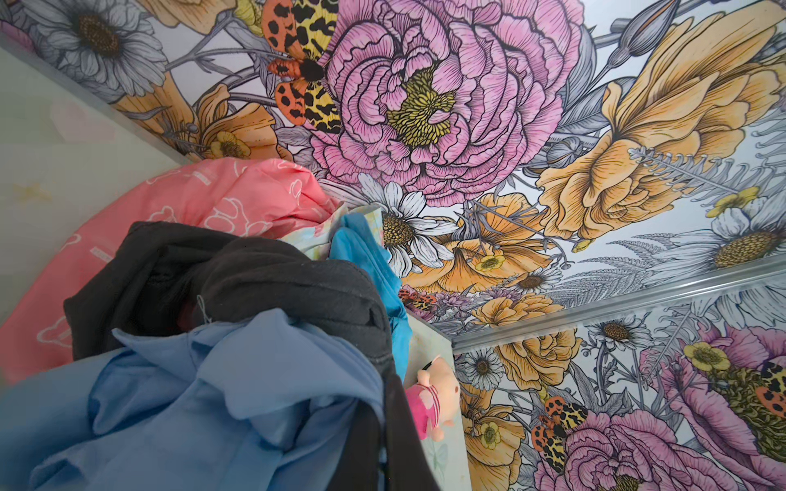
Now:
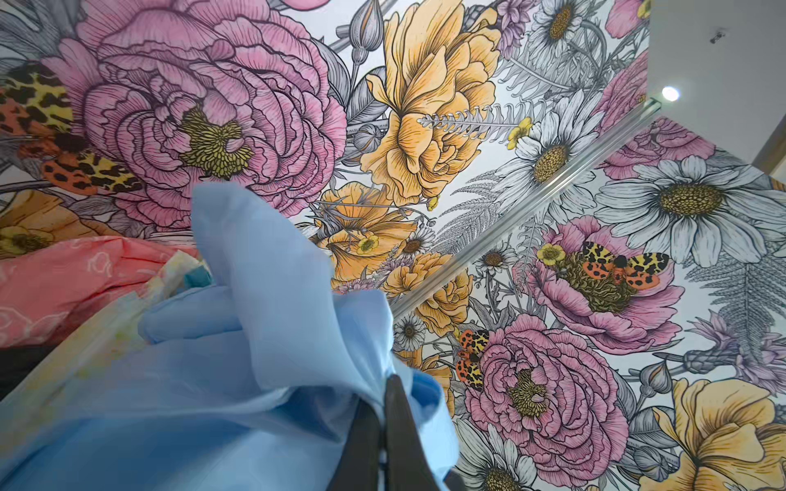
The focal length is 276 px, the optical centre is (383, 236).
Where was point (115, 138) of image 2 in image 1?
[346, 78]
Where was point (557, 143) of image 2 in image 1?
[770, 229]
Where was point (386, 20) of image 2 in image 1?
[674, 24]
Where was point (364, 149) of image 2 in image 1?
[553, 162]
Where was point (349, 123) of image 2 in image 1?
[557, 130]
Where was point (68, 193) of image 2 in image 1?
[282, 117]
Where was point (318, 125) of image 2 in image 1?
[526, 122]
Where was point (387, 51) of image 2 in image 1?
[651, 61]
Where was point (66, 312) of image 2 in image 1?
[270, 223]
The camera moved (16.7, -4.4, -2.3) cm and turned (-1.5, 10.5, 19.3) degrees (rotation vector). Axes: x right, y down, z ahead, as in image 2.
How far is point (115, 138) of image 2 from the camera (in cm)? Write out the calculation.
Same point in image 1: (346, 78)
Lens distortion: small, but non-square pixels can throw off triangulation
Estimated depth ≈ 34.1 cm
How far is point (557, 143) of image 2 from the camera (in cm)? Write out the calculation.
Same point in image 1: (770, 229)
Lens distortion: small
Corrected for the turn = (770, 229) rotated by (1.5, -10.5, -19.3) degrees = (633, 127)
Shift in x = 633 − 557 = 76 px
Pixels from centre = 633 − 383 = 250 px
Depth = (focal length × move right − pixels from centre × move ahead) / shift = (276 × 16.7 − 250 × (-2.3)) / 76 = (4609.2 − (-575)) / 76 = 5184.2 / 76 = 68.2 cm
